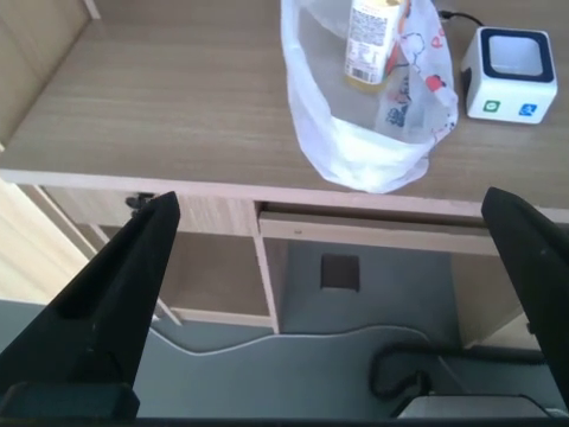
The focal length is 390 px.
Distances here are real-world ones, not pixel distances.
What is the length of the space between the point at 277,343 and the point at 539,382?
68.8cm

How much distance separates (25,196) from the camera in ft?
1.931

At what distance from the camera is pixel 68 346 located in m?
0.075

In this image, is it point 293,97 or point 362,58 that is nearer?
point 293,97

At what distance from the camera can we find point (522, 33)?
51.1 cm

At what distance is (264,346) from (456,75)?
80.9cm

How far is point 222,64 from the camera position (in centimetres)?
59.4

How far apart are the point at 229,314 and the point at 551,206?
767 millimetres

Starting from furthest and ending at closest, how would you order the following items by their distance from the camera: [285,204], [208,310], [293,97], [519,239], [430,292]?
[430,292] > [208,310] > [285,204] > [293,97] > [519,239]

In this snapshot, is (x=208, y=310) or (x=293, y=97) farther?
(x=208, y=310)

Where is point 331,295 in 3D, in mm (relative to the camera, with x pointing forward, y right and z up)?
(1128, 140, -240)

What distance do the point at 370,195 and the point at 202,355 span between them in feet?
2.604

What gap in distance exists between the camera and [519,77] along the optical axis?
47.5 cm

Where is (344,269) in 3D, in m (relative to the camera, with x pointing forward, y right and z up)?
(1.164, 0.183, -0.170)

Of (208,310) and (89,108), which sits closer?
(89,108)

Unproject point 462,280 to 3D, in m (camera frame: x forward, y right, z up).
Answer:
(1.065, 0.497, -0.186)

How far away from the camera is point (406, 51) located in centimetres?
53.2

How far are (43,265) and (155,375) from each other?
410 millimetres

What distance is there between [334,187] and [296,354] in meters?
0.718

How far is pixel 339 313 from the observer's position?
1099 millimetres

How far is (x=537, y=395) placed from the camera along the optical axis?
968 mm

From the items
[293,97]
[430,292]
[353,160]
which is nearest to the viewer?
[353,160]

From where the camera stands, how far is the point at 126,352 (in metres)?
0.093
